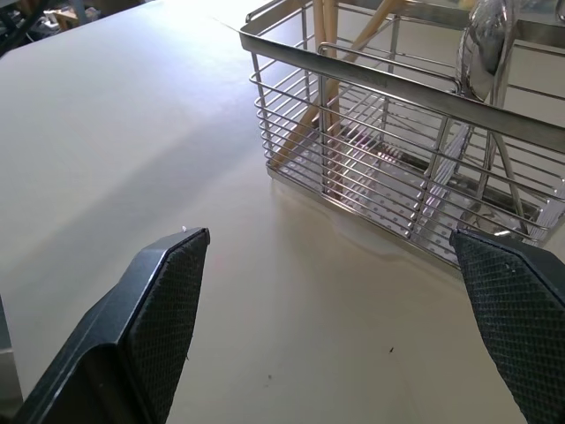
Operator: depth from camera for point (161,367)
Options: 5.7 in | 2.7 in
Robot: 2.7 in
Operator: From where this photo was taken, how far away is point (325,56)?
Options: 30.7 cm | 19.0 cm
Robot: 19.0 cm
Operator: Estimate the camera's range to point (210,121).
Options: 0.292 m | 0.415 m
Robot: 0.415 m
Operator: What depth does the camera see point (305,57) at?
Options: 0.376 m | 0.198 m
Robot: 0.198 m
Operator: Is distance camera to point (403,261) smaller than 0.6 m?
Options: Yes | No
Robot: Yes
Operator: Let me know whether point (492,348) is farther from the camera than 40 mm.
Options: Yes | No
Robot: Yes
